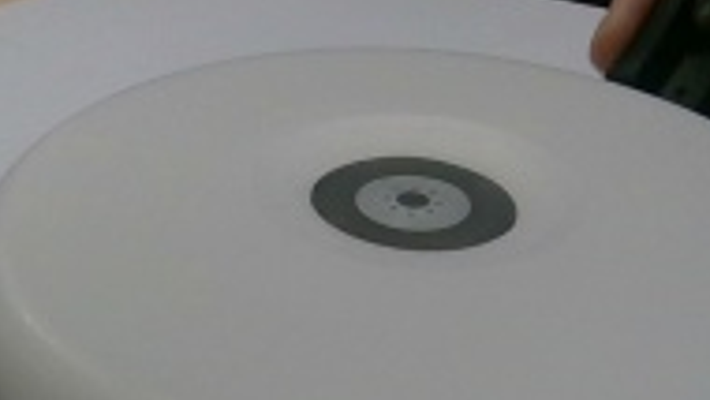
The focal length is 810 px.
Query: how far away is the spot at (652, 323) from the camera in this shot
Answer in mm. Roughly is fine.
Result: About 63 mm
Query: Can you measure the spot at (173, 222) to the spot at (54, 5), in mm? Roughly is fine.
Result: About 429 mm
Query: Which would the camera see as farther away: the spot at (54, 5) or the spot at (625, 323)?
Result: The spot at (54, 5)
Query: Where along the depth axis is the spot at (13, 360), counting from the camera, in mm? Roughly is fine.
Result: About 59 mm
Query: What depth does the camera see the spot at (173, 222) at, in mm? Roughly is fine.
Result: About 71 mm
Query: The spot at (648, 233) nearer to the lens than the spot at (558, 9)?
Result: Yes
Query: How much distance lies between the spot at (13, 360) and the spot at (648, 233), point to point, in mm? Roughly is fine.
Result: About 55 mm
